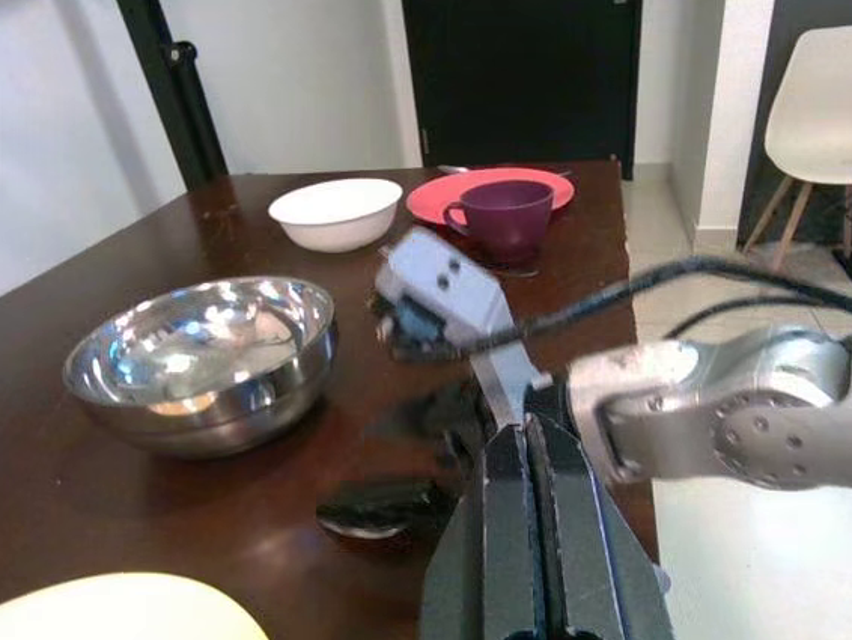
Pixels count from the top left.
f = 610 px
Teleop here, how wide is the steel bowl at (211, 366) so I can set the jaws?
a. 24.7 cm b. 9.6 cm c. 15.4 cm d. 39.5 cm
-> c. 15.4 cm
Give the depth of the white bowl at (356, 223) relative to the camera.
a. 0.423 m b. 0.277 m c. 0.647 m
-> c. 0.647 m
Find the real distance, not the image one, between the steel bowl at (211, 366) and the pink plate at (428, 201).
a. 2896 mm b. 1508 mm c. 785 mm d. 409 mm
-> d. 409 mm
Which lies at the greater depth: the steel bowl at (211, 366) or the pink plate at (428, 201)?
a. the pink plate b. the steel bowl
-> a. the pink plate
